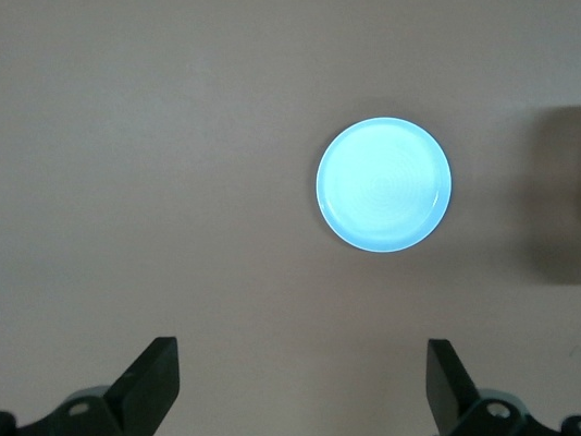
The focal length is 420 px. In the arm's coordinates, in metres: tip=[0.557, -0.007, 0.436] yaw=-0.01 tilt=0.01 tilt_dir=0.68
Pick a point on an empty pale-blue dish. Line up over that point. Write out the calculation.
Empty pale-blue dish: at (384, 185)
Spot straight below the gripper: (319, 221)
Gap right in the image ≈ 0.092 m
Gap up in the image ≈ 0.049 m
Image right, in the arm's axes = (cos(yaw), sin(yaw)) = (cos(-0.01), sin(-0.01)) = (1.000, -0.010)
Image up, in the arm's axes = (-sin(yaw), cos(yaw)) = (0.010, 1.000)
Move = gap right × image right + gap up × image up = 0.092 × (1.000, -0.010) + 0.049 × (0.010, 1.000) = (0.092, 0.048) m
Target = tip + move = (0.557, -0.007) + (0.092, 0.048) = (0.649, 0.041) m
Distance to move = √(0.092² + 0.048²) = 0.104 m
Lined up before the move (within 0.02 m)? 0.104 ≥ 0.02, so no
